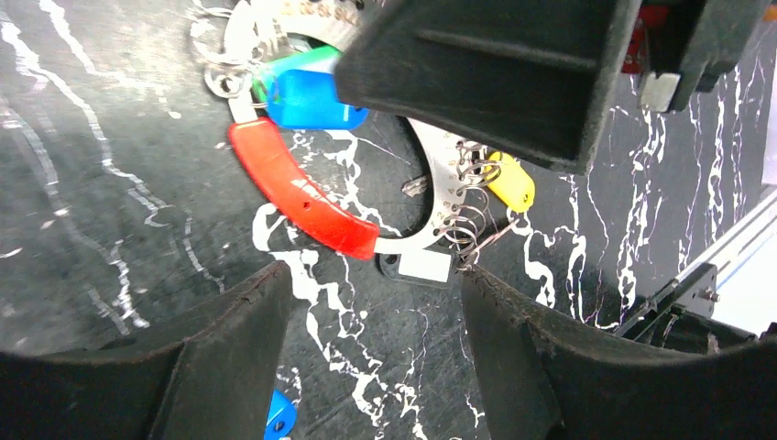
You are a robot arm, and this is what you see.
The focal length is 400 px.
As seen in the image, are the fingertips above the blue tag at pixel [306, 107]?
No.
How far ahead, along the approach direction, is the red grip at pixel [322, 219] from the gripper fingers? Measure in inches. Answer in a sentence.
The red grip at pixel [322, 219] lies ahead of the gripper tips, along the gripper axis, by 1.1 in.
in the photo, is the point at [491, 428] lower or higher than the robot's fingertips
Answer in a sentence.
The point at [491, 428] is lower in the photo.
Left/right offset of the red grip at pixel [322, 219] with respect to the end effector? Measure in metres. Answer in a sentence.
Compared with the fingertips, the red grip at pixel [322, 219] sits off to the side by 0.023 m to the left.
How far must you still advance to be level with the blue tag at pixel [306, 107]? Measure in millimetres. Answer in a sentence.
Projected onto the approach axis, the distance from the fingertips to the blue tag at pixel [306, 107] comes to 47 mm.
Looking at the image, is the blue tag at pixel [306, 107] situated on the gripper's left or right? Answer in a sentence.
To grasp the blue tag at pixel [306, 107], the jaws have to slide left.
